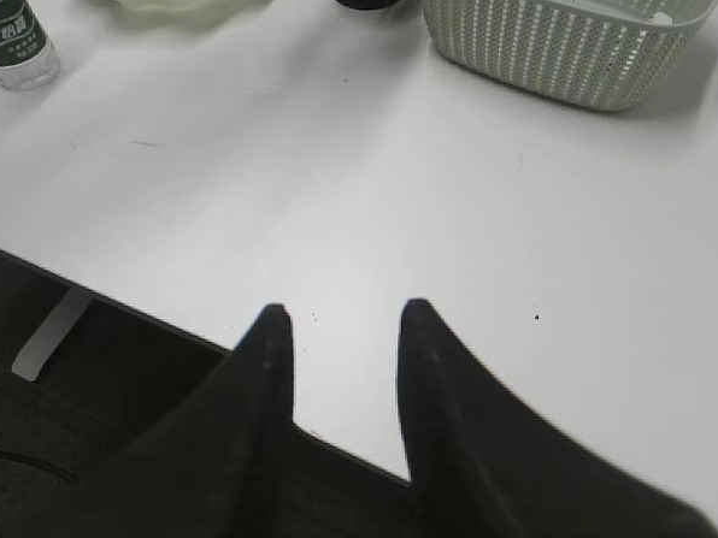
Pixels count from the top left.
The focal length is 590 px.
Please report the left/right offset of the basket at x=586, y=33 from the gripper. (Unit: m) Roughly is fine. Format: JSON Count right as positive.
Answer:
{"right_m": 0.16}
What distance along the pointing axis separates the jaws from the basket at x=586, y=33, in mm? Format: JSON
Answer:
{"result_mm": 292}
